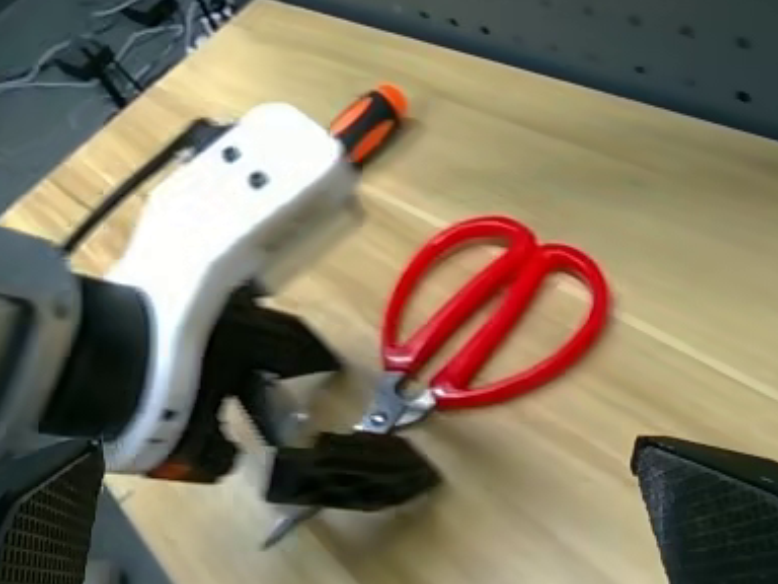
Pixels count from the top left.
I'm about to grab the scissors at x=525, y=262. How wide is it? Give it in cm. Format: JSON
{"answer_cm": 9.1}
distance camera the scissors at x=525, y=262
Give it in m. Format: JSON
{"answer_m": 0.330}
